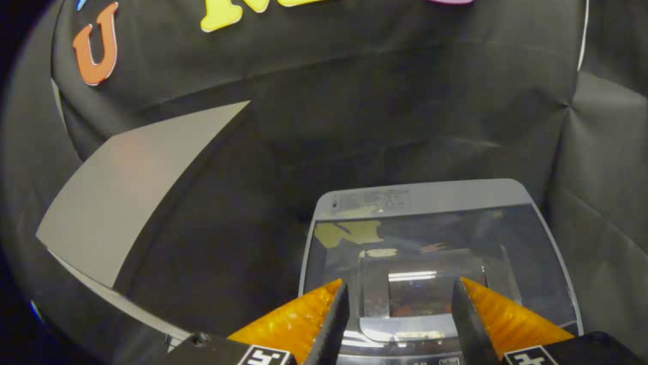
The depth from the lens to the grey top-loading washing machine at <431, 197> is 41 cm.
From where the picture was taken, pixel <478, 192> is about 39 cm away.
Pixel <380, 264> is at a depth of 36 cm.
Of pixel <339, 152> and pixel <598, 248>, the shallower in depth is pixel <598, 248>.
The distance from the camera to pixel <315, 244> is 41 cm.
